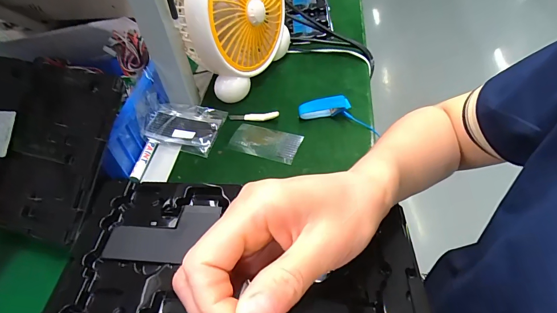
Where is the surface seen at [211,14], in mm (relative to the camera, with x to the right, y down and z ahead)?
(-97, -206, 478)

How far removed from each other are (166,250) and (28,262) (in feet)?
0.888

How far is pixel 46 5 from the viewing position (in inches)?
22.60

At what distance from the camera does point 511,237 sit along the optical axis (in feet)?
0.786

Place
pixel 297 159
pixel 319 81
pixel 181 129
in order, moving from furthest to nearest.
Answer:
pixel 319 81 → pixel 181 129 → pixel 297 159

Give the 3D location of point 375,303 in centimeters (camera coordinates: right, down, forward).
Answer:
(7.2, 11.0, 24.6)

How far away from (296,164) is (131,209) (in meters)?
0.231

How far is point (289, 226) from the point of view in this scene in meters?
0.164

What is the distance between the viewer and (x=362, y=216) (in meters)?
0.177

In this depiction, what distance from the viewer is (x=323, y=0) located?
31.61 inches

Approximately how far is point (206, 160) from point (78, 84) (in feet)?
0.632

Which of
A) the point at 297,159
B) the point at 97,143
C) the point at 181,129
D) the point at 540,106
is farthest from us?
the point at 181,129

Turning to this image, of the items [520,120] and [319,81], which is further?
[319,81]

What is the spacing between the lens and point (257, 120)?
54.4 centimetres

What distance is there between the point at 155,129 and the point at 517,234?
1.555 feet

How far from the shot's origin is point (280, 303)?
0.146 meters

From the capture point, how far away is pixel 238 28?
512mm

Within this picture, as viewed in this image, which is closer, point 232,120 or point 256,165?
point 256,165

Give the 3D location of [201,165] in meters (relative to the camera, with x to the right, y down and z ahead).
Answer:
(-0.116, 0.014, 0.495)

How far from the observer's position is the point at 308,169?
0.472 meters

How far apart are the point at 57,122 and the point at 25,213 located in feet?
0.391

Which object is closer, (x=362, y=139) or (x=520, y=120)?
(x=520, y=120)

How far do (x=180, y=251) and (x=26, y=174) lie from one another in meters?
0.274
